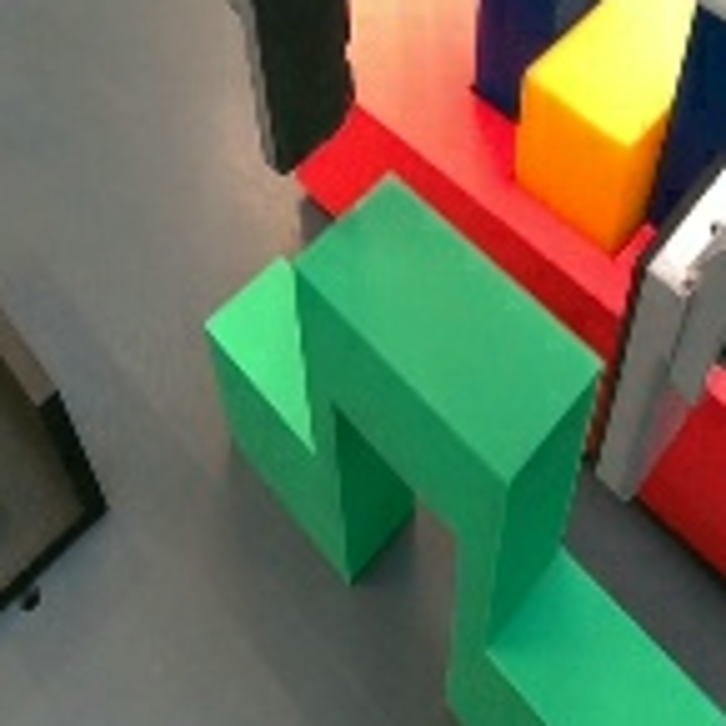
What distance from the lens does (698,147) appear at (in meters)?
0.213

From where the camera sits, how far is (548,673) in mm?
179

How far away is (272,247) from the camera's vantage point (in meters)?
0.313

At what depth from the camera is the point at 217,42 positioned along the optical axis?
1.247ft

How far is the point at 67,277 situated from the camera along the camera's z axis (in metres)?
0.310

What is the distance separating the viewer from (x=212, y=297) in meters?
0.302

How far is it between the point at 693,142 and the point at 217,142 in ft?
0.666

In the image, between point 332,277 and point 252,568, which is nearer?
point 332,277

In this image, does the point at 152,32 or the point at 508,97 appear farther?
the point at 152,32

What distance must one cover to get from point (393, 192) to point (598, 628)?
9.2cm

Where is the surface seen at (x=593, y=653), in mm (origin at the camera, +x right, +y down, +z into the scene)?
(55, 52, 180)

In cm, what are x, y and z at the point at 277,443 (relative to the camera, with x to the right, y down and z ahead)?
(-2.5, 1.8, 23.2)

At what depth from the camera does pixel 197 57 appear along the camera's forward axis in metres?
0.375

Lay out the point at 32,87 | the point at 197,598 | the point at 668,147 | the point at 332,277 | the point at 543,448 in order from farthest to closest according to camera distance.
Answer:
the point at 32,87 → the point at 197,598 → the point at 668,147 → the point at 332,277 → the point at 543,448

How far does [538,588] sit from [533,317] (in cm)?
5.8

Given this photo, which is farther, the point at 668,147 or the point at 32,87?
the point at 32,87

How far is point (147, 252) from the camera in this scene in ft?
1.032

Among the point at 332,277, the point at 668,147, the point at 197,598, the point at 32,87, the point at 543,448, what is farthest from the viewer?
the point at 32,87

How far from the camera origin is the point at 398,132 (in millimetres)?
260

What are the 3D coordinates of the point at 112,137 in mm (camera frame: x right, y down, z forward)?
(-108, -73, 349)

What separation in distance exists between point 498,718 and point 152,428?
14.2 centimetres

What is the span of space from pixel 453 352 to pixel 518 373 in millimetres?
13

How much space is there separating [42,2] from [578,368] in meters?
0.346
